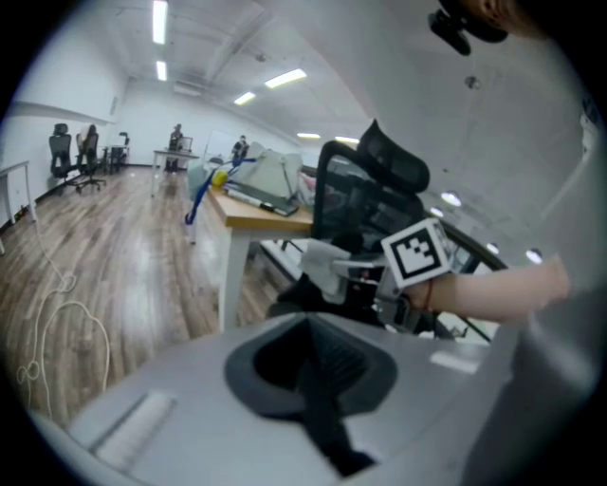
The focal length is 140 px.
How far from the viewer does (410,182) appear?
46.4cm

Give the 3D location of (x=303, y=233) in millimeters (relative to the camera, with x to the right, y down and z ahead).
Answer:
(-6, -28, 418)

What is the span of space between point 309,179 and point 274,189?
223mm

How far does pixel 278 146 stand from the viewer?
4.673 m

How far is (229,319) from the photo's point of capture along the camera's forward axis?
42.7 cm

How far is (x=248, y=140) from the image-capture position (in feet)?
13.421

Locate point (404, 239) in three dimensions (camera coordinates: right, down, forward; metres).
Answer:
(0.121, -0.004, 0.153)

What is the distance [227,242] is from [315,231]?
22.9 cm

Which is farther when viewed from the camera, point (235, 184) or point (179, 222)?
point (179, 222)

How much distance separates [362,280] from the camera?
22.0cm

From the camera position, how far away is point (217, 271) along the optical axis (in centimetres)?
105.9

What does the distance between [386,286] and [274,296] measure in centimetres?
101.9

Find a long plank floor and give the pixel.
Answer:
(96, 248)

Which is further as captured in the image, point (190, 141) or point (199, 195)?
point (190, 141)

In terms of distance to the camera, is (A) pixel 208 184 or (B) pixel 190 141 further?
(B) pixel 190 141

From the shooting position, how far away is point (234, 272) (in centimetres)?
34.9

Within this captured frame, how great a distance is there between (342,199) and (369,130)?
0.750 feet

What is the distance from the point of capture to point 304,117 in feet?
11.989
